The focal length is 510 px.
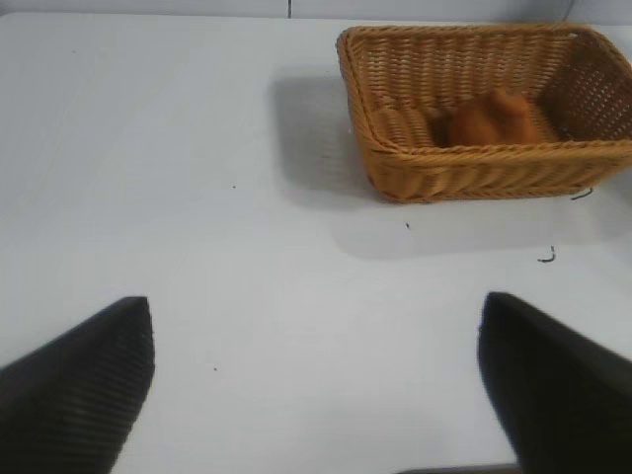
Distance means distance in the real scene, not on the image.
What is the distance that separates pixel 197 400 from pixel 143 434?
0.127ft

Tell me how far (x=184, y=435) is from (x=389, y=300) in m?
0.180

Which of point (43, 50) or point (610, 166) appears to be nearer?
point (610, 166)

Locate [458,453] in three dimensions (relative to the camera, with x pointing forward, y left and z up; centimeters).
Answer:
(34.3, -9.1, -15.3)

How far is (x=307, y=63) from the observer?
1.988 ft

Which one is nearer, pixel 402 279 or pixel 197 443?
pixel 197 443

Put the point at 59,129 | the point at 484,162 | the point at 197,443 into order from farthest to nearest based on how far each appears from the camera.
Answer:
the point at 59,129 > the point at 484,162 > the point at 197,443

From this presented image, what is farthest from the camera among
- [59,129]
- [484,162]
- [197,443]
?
[59,129]

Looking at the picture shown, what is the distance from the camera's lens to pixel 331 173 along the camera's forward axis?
49.4 centimetres

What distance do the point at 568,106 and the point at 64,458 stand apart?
0.569m

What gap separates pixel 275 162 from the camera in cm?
50.0

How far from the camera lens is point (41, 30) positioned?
0.604m

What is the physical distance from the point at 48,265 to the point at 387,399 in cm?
28.2

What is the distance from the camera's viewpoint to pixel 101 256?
0.416m

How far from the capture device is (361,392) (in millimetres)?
362

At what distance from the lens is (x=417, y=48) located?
51.3cm

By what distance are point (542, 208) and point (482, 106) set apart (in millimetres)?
112

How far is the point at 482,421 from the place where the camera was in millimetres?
357

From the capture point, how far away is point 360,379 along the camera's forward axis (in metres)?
0.368

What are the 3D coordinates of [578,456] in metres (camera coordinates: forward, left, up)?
(0.083, -0.041, -0.037)

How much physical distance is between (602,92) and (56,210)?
1.690ft

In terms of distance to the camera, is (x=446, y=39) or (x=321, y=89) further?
(x=321, y=89)

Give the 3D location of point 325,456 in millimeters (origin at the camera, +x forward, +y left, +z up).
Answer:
(335, -2, -152)
